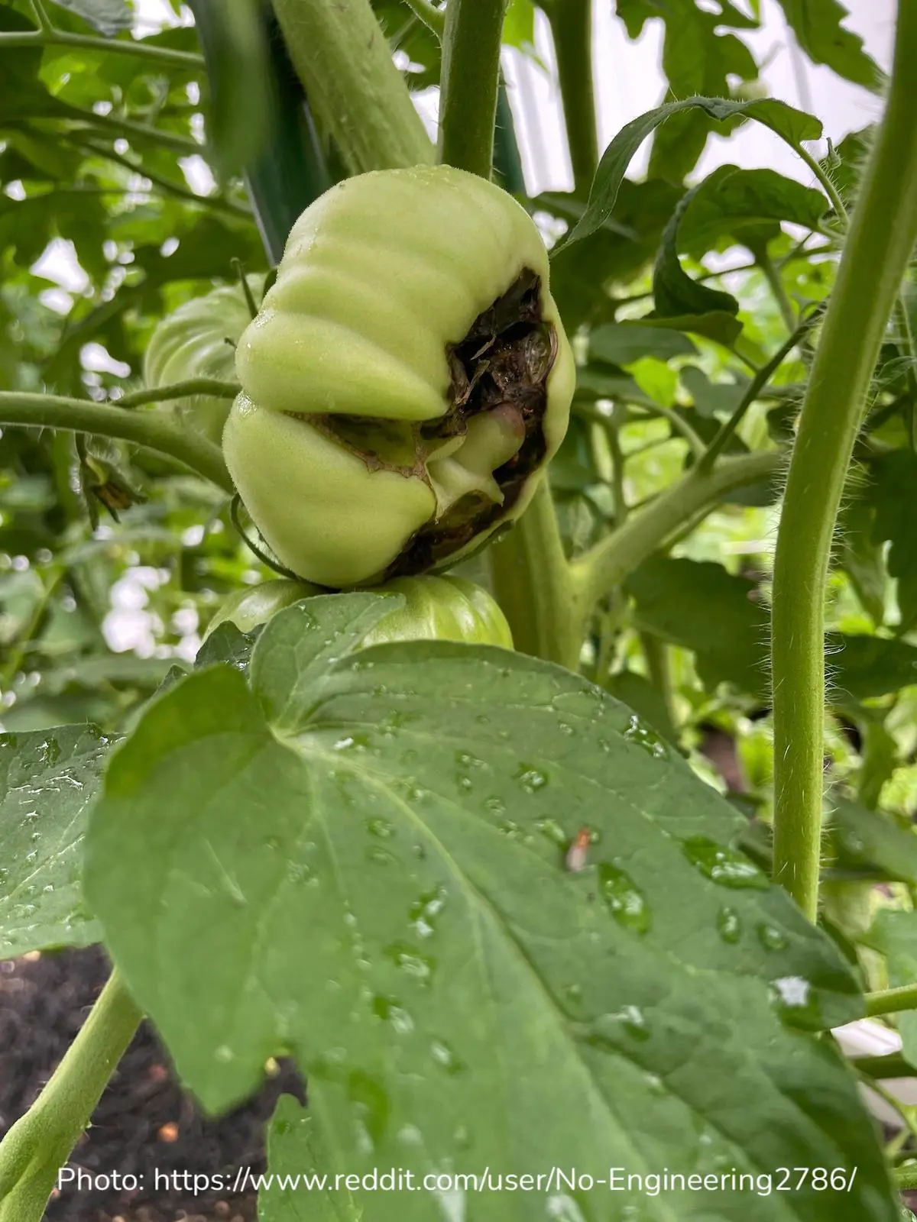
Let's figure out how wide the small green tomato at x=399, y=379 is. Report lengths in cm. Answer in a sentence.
Width-wise, the small green tomato at x=399, y=379 comes in at 6.6 centimeters.
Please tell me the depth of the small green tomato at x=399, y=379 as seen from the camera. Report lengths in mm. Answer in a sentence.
The small green tomato at x=399, y=379 is at a depth of 195 millimeters.
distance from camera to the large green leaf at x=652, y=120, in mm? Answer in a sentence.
From the viewpoint of this photo, the large green leaf at x=652, y=120 is 199 millimeters away.
